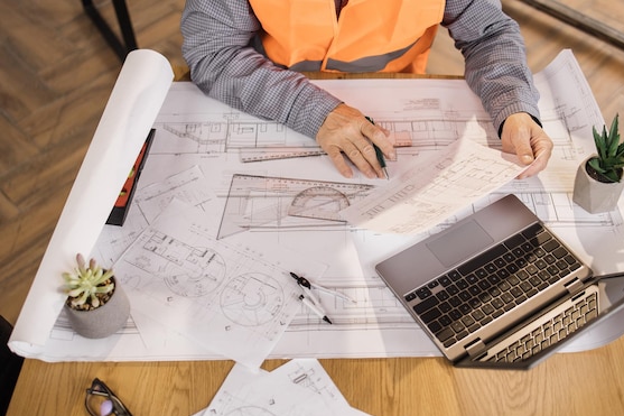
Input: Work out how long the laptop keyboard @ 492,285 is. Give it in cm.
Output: Best guess, 24 cm.
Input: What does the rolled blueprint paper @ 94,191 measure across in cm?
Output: Looks like 7 cm.
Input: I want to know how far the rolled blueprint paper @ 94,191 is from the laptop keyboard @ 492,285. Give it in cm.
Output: About 62 cm.
